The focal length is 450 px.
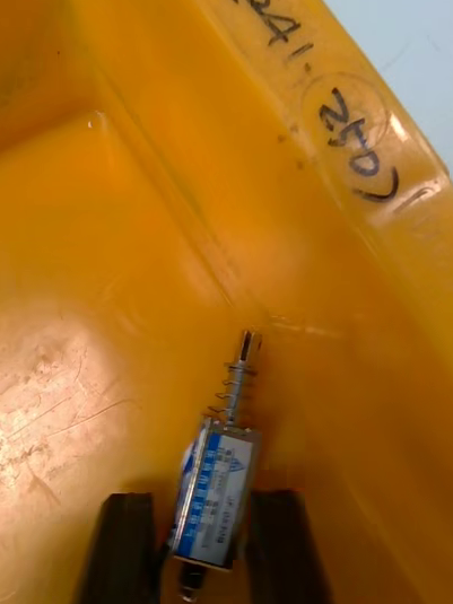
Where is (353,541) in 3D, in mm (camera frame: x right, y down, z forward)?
(32, 60, 114)

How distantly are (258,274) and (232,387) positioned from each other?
0.033m

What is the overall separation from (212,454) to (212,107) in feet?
0.232

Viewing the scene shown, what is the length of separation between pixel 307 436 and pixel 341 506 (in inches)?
0.76

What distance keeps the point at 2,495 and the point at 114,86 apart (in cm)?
10.5

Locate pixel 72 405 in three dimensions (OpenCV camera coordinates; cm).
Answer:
(-3.9, 2.6, 11.1)

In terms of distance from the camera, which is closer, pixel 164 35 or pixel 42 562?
pixel 164 35

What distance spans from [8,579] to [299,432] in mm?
79

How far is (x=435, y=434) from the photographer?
0.067m

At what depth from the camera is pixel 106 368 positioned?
0.114 meters

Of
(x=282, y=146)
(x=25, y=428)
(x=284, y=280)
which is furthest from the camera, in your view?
(x=25, y=428)

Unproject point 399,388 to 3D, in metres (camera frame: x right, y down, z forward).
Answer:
(0.026, 0.013, 0.069)

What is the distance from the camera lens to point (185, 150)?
3.60 inches

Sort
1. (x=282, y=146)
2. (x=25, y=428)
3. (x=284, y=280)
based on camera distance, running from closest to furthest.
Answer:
(x=282, y=146)
(x=284, y=280)
(x=25, y=428)

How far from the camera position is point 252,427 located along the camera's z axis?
0.115 meters

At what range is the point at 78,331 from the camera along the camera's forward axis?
4.50 inches

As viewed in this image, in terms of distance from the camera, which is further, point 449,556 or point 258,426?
point 258,426

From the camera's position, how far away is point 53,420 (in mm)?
109

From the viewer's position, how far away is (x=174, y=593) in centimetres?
10.6

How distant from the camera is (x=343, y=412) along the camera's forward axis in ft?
0.310

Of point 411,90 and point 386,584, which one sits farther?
point 411,90

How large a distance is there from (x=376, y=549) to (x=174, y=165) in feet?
0.351

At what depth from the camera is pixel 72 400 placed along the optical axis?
0.111 m
